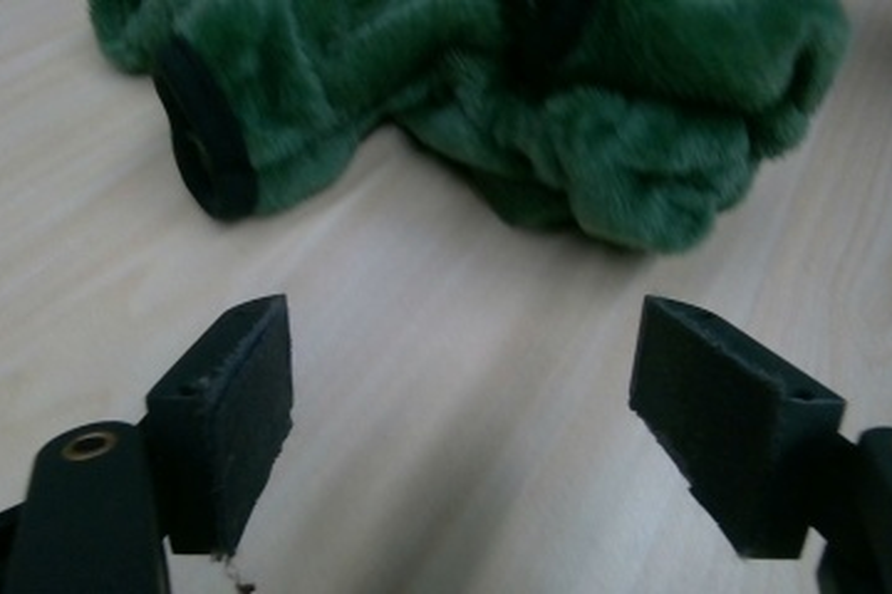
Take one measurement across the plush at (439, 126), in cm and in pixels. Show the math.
True size ~ 16.6 cm
Opposite edges: (172, 126), (806, 126)
Size in the image = 806 - 172 = 634 px
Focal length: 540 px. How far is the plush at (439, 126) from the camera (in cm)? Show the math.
Depth = focal length * true size / size in the image = 540 * 16.6 / 634 = 14.1 cm
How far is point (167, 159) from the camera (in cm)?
17.7
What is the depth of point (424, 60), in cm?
15.9
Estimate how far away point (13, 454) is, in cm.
12.7
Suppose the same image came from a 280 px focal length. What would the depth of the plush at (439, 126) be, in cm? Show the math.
Depth = focal length * true size / size in the image = 280 * 16.6 / 634 = 7.3 cm
